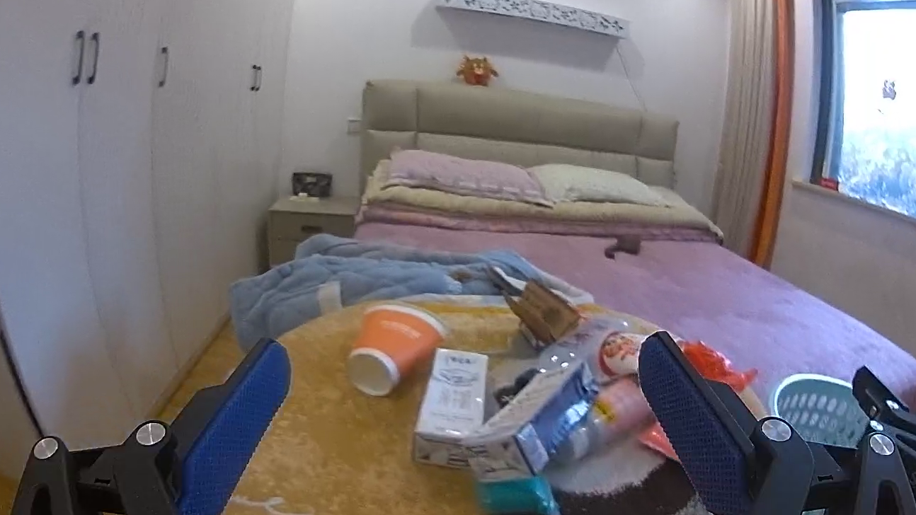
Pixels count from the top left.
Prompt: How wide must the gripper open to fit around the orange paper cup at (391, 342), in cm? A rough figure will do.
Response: Looks like 7 cm.

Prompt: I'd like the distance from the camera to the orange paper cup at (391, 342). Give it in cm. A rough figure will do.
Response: Around 42 cm.

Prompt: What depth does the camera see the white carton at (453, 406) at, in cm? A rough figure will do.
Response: The camera is 35 cm from the white carton at (453, 406).

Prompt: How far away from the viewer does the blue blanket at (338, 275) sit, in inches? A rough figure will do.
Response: 31 in.

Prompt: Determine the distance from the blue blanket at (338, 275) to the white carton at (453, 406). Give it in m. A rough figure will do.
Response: Looks like 0.50 m.

